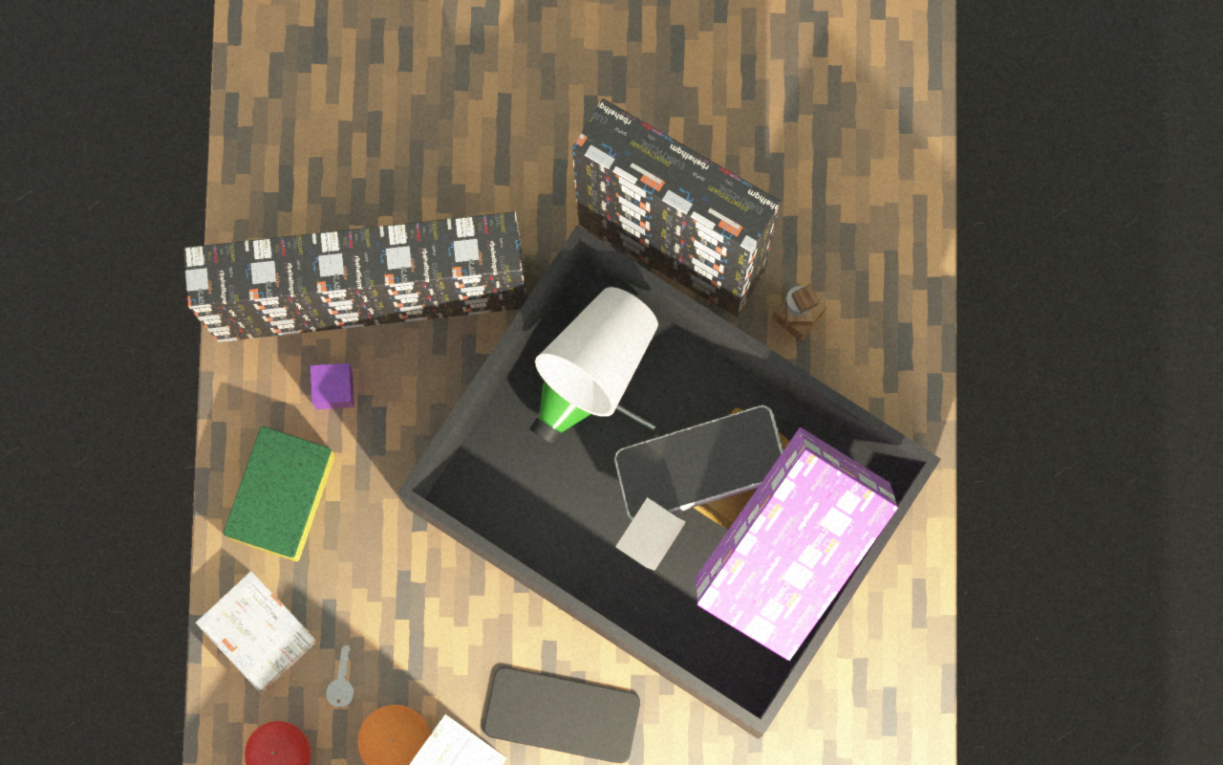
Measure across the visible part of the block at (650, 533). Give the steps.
Actual size ~ 5.3 cm
Edges: (635, 558), (666, 509)
Size in the image = sqrt((666 - 635)**2 + (558 - 509)**2) = 58 px
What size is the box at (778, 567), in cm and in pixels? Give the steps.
Actual size ~ 18.3 cm
Edges: (736, 628), (853, 460)
Size in the image = sqrt((853 - 736)**2 + (628 - 460)**2) = 205 px
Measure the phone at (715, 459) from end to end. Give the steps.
Actual size ~ 15.4 cm
Edges: (621, 488), (779, 440)
Size in the image = sqrt((779 - 621)**2 + (488 - 440)**2) = 165 px
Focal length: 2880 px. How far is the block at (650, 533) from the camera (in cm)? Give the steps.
Distance from the camera = focal length * actual size / size in the image = 2880 * 5.3 / 58 = 263.2 cm
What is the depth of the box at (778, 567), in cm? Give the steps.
Distance from the camera = focal length * actual size / size in the image = 2880 * 18.3 / 205 = 257.1 cm
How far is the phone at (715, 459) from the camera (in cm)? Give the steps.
Distance from the camera = focal length * actual size / size in the image = 2880 * 15.4 / 165 = 268.8 cm
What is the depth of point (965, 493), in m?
3.64
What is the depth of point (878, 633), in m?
2.74
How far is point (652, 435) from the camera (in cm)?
276.5
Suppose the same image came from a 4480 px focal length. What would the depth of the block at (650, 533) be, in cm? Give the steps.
Distance from the camera = focal length * actual size / size in the image = 4480 * 5.3 / 58 = 409.4 cm
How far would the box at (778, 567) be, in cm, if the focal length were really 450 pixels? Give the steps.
Distance from the camera = focal length * actual size / size in the image = 450 * 18.3 / 205 = 40.2 cm
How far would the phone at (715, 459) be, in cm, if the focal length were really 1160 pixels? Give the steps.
Distance from the camera = focal length * actual size / size in the image = 1160 * 15.4 / 165 = 108.3 cm
